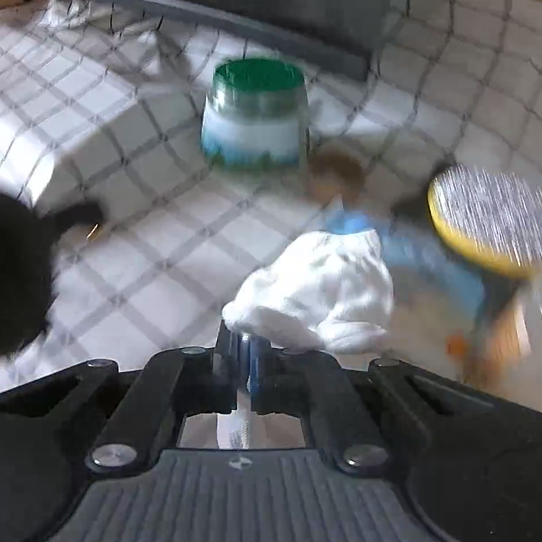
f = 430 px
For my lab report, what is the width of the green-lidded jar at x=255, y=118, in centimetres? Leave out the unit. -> 7.5
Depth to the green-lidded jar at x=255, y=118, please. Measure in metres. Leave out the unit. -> 0.282
